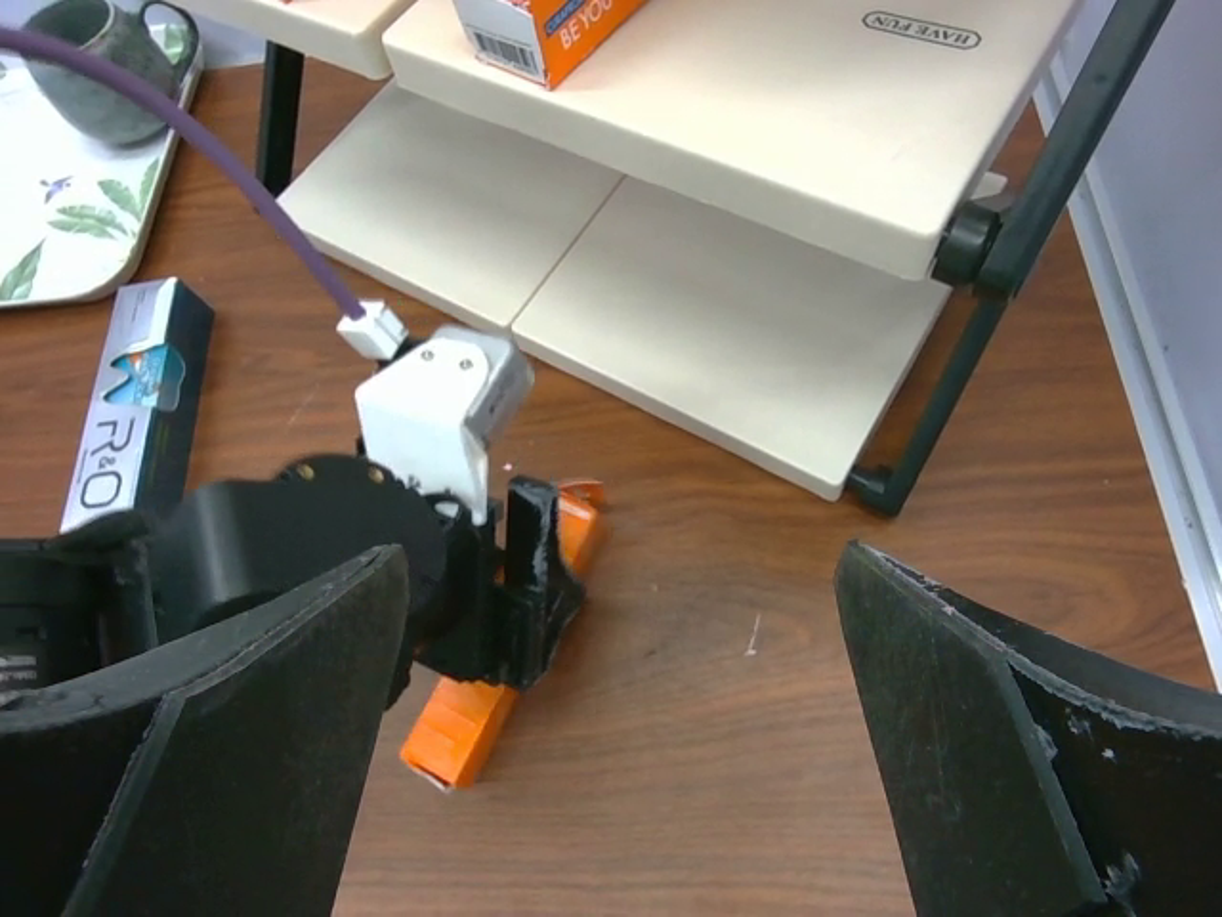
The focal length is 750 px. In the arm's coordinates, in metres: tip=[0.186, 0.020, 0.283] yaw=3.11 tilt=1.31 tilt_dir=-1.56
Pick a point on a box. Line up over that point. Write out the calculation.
Box: at (537, 39)
Going straight down, the gripper lands at: (698, 722)
Offset right in the image: about -0.031 m
Offset up in the image: about 0.189 m
Image right, in the arm's axes = (cos(yaw), sin(yaw)) = (cos(3.11), sin(3.11)) = (-1.000, 0.032)
Image up, in the arm's axes = (-sin(yaw), cos(yaw)) = (-0.032, -1.000)
Move = offset right * image right + offset up * image up = -0.031 * (-1.000, 0.032) + 0.189 * (-0.032, -1.000) = (0.025, -0.190) m
Target = tip + move = (0.186, 0.020) + (0.025, -0.190) = (0.211, -0.170) m
Distance to move = sqrt(0.025^2 + (-0.190)^2) = 0.192 m
Lined up already (within 0.02 m)? 0.192 >= 0.02, so no
